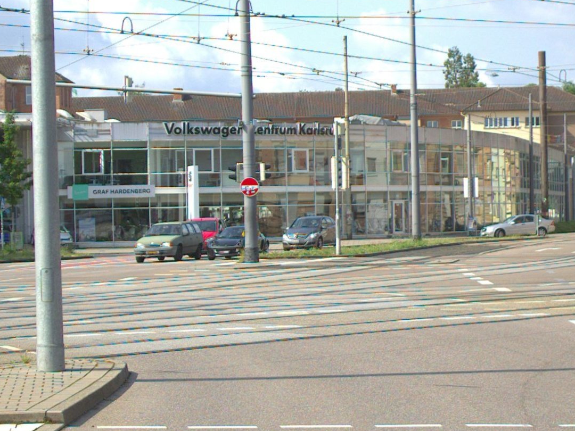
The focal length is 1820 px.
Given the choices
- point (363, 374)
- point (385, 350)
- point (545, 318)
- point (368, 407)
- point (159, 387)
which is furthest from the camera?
point (545, 318)

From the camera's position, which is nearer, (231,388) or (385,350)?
(231,388)

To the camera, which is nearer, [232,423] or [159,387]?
[232,423]

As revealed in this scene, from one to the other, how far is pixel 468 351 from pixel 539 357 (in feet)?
4.02

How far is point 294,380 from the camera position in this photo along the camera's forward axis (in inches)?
695

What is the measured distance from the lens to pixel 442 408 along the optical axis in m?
15.1

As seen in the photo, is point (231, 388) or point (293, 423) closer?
point (293, 423)

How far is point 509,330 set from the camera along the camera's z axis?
23861mm

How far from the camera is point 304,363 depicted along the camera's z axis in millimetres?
19407

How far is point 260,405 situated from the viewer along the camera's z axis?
50.3ft

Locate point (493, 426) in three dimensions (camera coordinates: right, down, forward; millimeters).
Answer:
(1569, 1594, 13838)

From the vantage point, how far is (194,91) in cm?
5894

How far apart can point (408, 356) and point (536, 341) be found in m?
2.70

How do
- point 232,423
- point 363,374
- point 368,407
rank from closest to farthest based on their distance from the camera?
point 232,423 → point 368,407 → point 363,374

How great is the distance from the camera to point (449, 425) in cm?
1378

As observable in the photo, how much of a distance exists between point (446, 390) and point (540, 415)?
2.06m

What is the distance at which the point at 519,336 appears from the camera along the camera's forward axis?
23045 millimetres

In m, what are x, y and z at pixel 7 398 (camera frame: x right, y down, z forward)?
(-2.25, 1.46, 14.61)

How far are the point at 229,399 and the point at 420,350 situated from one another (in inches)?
224

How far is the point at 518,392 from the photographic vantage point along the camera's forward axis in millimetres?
16587

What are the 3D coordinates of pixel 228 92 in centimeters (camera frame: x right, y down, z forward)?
(-188, -393, 5864)

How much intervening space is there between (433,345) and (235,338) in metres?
2.73

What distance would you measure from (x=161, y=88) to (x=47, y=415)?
46.1 m
